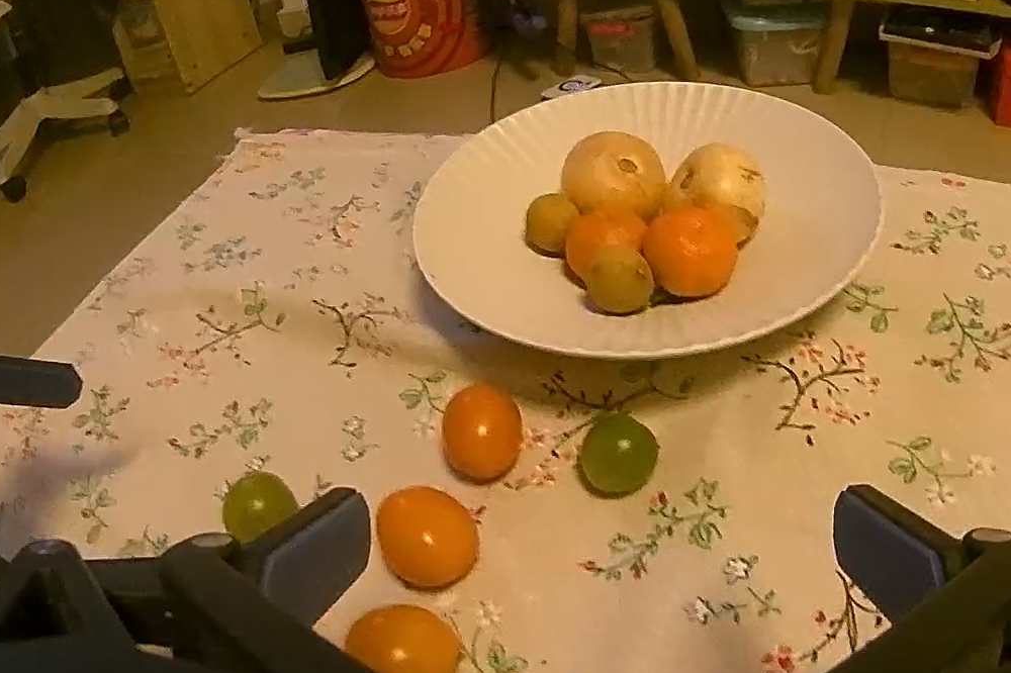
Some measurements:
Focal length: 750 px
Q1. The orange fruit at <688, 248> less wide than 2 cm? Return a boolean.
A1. False

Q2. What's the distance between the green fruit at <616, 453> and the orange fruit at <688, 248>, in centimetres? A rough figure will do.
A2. Approximately 9 cm.

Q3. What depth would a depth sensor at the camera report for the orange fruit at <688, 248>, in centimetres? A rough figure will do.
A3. Approximately 30 cm.

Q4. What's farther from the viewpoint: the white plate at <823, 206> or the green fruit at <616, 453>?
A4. The white plate.

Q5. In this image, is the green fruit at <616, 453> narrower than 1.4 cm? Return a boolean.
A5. False

